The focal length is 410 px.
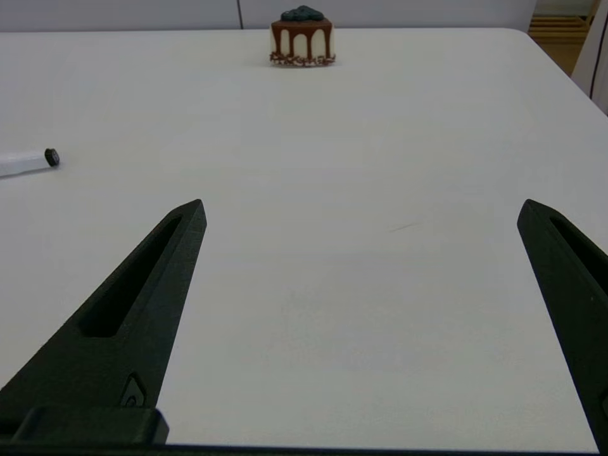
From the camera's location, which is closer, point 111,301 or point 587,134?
point 111,301

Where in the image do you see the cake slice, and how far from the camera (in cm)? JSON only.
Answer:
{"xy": [303, 36], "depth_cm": 45.8}

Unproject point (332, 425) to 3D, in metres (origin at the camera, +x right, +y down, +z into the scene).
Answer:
(0.012, 0.085, 0.175)

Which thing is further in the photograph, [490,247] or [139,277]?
[490,247]

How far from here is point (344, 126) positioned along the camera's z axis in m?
0.38

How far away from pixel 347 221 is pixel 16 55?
22.05 inches

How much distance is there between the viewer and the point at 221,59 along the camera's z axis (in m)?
0.53

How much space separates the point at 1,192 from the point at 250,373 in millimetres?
244

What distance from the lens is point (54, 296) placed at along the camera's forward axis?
230mm

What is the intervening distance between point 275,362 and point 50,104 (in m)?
0.39

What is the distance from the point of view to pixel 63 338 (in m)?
0.08

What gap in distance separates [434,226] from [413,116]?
0.16 m

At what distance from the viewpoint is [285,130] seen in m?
0.38

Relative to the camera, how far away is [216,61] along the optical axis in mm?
526

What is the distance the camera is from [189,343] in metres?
0.20

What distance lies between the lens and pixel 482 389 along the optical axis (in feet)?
0.60

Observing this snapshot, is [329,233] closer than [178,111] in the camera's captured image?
Yes

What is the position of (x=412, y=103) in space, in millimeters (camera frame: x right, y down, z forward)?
(110, -126, 410)
